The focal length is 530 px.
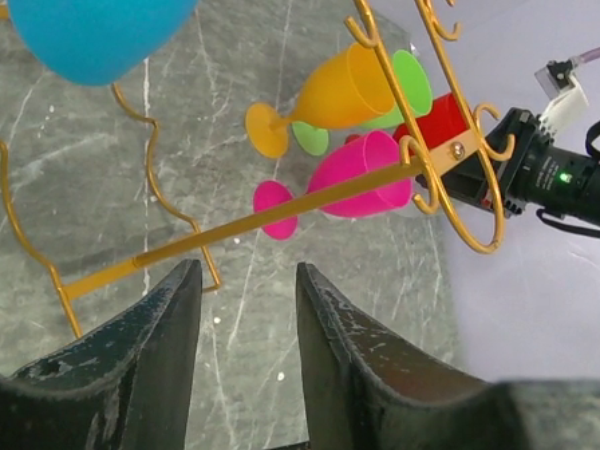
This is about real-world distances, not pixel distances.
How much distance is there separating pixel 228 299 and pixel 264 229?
10.3cm

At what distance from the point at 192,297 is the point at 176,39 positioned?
528mm

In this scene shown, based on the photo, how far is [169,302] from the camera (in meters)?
0.109

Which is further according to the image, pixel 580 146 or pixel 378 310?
pixel 580 146

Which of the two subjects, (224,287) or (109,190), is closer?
(109,190)

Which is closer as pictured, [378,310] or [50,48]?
[50,48]

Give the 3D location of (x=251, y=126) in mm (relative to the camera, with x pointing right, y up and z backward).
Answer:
(-62, 123, -648)

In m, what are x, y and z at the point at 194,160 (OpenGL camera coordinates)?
(-0.117, 0.072, -0.572)

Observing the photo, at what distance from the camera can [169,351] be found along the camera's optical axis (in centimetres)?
10.3

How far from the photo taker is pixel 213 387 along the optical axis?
0.523 metres

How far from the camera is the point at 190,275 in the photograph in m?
0.132

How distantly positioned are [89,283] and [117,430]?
358 millimetres

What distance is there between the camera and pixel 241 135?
635 millimetres

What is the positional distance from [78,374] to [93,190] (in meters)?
0.434

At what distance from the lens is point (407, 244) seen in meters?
0.858

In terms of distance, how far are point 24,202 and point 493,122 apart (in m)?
0.810

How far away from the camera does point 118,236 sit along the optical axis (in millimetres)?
481

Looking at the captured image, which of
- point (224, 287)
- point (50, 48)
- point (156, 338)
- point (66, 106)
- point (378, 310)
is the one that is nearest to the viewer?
point (156, 338)

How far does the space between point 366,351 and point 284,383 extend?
53.3cm

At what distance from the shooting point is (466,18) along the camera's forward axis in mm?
996

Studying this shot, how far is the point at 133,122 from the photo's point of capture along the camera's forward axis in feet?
1.711

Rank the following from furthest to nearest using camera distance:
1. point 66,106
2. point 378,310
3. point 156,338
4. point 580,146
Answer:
point 580,146 → point 378,310 → point 66,106 → point 156,338

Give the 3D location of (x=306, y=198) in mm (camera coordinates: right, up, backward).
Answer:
(3, 16, -321)
